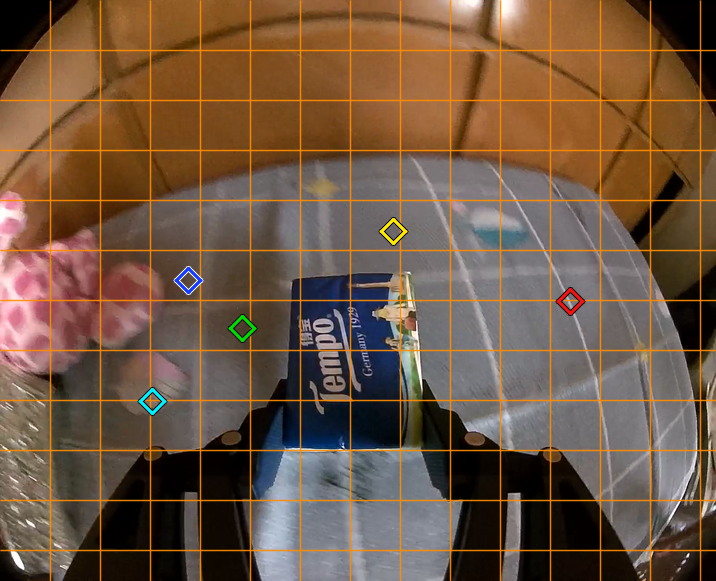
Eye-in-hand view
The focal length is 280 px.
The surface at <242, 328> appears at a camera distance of 18.3 cm.
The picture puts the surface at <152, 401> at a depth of 15.3 cm.
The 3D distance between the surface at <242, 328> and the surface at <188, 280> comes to 7.1 cm.
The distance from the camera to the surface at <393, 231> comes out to 22.5 cm.
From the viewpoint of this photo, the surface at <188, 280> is 19.8 cm away.
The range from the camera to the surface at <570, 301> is 20.1 cm.
